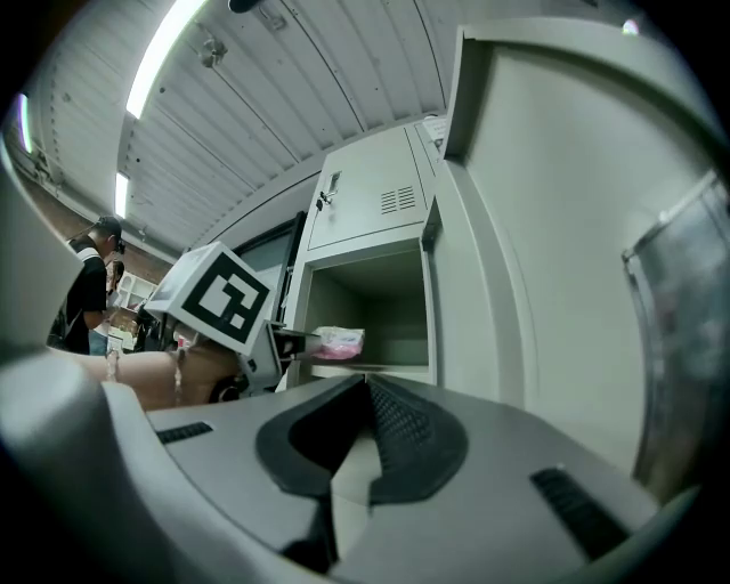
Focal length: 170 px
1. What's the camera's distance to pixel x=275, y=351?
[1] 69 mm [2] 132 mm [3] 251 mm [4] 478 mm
2
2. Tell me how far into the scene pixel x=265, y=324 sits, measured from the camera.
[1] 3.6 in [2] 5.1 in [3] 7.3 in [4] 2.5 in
2
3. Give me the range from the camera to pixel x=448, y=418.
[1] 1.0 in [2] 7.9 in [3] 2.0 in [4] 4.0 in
3
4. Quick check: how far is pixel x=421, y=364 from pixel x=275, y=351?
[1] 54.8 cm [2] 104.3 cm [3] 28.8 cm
1
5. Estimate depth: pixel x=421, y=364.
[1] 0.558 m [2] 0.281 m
1
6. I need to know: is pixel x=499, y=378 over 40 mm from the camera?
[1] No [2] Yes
2
